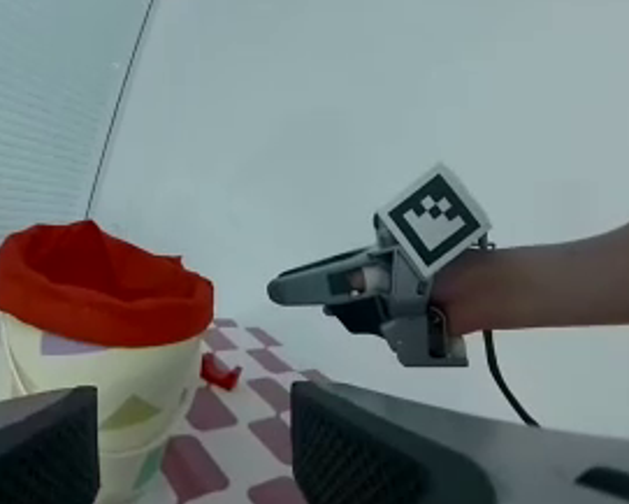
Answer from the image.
Is the surface at (103,400) set back farther from the camera than the surface at (47,479)? Write 1 for yes and 0 for no.
1
What's the z-distance of the surface at (200,196) from the camera?
85.3 centimetres.
Could you estimate how far the container at (100,347) is from the camera?
19.0 centimetres.
